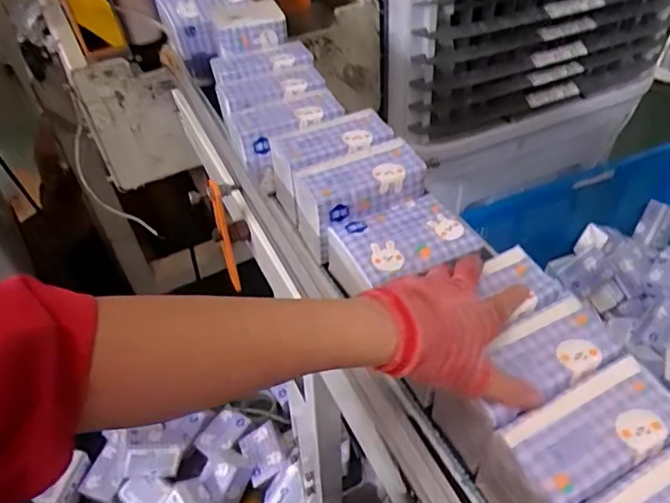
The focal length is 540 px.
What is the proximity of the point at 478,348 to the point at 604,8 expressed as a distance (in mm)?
958

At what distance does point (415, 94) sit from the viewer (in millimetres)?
965

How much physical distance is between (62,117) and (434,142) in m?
0.750

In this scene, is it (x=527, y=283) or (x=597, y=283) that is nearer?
(x=527, y=283)

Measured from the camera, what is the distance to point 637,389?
344 mm

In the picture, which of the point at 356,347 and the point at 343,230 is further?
the point at 343,230

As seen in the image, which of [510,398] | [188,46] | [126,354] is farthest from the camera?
[188,46]

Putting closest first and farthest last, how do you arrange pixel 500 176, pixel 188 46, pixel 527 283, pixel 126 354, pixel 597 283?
pixel 126 354 < pixel 527 283 < pixel 188 46 < pixel 500 176 < pixel 597 283

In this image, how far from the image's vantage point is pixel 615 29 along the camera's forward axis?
3.436 feet

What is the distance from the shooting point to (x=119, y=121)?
842 millimetres

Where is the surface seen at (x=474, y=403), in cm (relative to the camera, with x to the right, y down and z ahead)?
(9.2, 9.9, 34.9)

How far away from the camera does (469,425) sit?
36.8 centimetres

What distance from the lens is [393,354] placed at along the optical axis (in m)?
0.307

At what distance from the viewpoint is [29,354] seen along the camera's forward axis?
9.71 inches

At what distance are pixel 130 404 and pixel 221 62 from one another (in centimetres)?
50.4

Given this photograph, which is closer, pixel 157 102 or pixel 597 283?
pixel 157 102

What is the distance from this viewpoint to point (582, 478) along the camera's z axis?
0.304 metres

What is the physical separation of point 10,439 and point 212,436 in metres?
1.113

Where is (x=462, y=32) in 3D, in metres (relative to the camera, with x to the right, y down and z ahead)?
(0.217, -0.372, 0.905)

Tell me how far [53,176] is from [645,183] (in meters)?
1.421

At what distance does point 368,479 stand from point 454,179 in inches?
26.55

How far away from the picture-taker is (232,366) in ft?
1.016

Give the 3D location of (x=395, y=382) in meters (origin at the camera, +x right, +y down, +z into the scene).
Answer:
(0.050, 0.108, 0.444)
